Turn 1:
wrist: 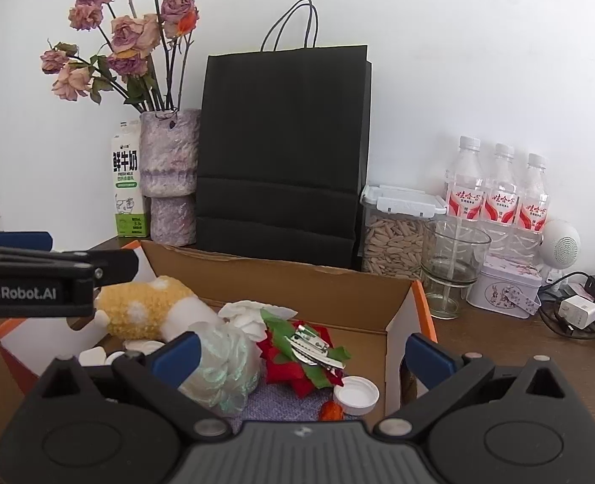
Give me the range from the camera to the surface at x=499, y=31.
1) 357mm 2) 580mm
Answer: 1
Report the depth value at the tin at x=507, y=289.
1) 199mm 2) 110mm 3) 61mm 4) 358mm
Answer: 4
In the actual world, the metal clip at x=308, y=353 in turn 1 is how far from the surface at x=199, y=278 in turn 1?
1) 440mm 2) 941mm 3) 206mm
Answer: 3
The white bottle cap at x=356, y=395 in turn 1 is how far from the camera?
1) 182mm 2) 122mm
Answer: 1
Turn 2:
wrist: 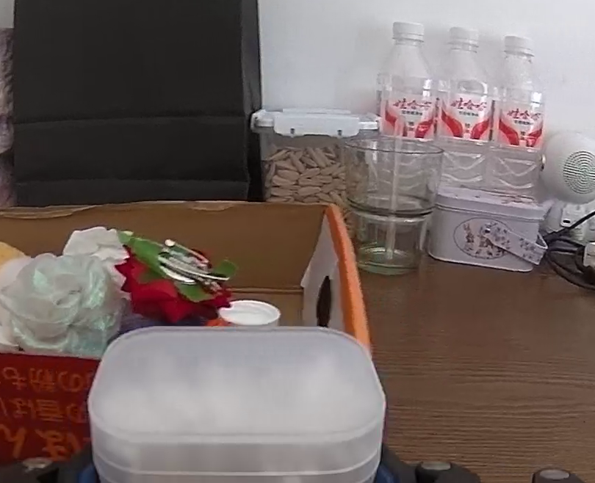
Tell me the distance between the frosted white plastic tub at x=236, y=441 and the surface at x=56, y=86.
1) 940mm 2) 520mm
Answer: 2
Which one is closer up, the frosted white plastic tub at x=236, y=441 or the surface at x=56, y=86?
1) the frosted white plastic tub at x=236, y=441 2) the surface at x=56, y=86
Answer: 1
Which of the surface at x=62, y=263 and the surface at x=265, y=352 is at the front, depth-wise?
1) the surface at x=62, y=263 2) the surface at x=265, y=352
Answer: 2
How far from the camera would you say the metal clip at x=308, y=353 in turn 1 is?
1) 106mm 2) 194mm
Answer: 2
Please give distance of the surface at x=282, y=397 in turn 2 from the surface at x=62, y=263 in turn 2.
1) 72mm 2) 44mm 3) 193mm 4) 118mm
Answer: 3
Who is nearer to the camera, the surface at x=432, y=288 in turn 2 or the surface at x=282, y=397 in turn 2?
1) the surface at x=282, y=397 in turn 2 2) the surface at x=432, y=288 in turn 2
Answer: 1
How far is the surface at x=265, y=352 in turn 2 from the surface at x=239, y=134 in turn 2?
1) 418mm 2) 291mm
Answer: 1
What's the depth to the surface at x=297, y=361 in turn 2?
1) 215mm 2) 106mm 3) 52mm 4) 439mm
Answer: 2
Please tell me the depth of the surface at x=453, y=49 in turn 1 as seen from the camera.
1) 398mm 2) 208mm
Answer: 1
